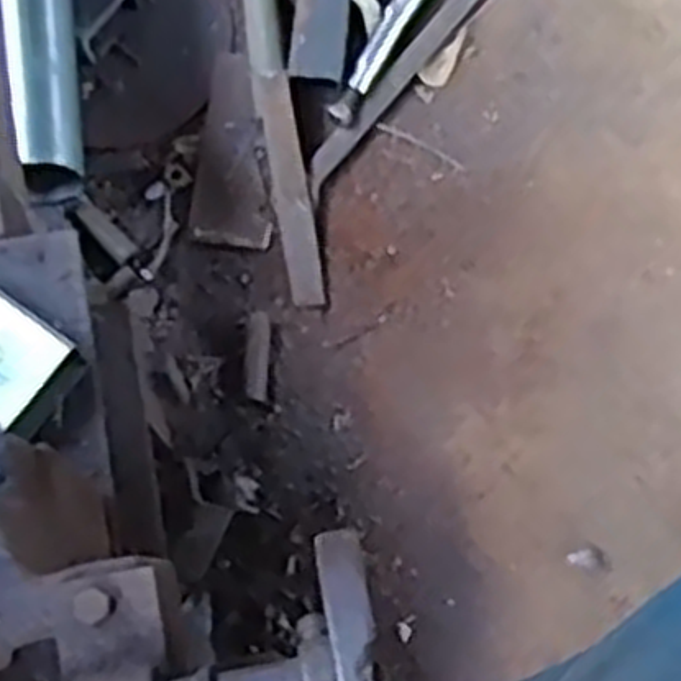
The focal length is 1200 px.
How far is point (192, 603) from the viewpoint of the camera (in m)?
0.795

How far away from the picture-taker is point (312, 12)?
0.925 metres

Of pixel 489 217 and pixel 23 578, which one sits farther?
pixel 489 217

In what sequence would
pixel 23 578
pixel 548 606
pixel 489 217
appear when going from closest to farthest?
pixel 23 578, pixel 548 606, pixel 489 217

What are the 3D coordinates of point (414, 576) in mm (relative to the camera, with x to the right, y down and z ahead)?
(51, 164, 818)

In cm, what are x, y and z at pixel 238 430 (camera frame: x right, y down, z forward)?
(-7.1, 6.5, 86.2)

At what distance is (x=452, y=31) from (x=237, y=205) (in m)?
0.213

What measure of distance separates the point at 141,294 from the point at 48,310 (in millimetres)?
222

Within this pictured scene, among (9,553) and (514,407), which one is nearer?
(9,553)

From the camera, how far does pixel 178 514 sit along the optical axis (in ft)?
2.644

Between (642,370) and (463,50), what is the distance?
28.4 cm

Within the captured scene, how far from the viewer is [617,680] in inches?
13.11

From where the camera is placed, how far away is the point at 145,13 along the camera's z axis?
38.02 inches

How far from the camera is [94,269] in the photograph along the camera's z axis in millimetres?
880

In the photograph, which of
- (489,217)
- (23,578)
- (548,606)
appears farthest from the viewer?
(489,217)

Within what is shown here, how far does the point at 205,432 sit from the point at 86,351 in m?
0.200

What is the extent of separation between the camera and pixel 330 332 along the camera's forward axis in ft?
2.904

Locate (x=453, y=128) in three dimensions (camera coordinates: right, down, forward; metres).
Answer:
(0.087, -0.158, 0.930)

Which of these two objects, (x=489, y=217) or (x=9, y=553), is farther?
(x=489, y=217)

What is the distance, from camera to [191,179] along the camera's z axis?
93.1 centimetres

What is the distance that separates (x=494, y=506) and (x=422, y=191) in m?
0.246

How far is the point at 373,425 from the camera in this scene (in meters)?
0.863

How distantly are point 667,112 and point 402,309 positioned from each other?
255 millimetres
